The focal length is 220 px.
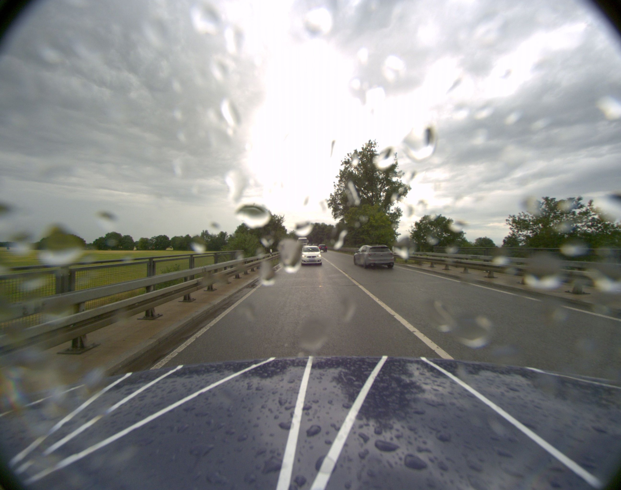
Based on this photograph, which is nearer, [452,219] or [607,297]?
[607,297]

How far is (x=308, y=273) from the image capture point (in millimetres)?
12709

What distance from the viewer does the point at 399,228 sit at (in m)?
54.0

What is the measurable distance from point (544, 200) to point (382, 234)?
1948 centimetres

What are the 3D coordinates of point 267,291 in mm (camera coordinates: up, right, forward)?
(-1634, -1622, 8079)

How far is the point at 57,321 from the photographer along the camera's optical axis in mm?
2790

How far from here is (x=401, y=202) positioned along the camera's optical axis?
53218 millimetres

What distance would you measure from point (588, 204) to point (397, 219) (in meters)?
30.8

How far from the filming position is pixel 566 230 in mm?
21781

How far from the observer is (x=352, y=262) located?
20.1 metres

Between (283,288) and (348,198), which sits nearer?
(283,288)

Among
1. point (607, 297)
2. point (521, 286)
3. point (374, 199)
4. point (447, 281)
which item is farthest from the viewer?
point (374, 199)

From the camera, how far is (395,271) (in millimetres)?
12773

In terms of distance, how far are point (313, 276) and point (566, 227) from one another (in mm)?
28865

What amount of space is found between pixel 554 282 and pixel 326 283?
23.2ft

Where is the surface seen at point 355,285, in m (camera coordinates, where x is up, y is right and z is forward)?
(-1.58, 1.83, 9.07)

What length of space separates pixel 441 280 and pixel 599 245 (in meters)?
28.0

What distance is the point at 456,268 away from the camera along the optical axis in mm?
9866

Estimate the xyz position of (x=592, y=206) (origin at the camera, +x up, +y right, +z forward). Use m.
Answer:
(4.36, 29.98, 23.27)

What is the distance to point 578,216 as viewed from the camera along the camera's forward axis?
23429mm

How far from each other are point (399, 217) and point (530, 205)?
30.0 meters

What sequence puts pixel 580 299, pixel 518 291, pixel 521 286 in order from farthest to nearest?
pixel 521 286 → pixel 518 291 → pixel 580 299

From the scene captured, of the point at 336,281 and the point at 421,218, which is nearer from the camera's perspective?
the point at 336,281
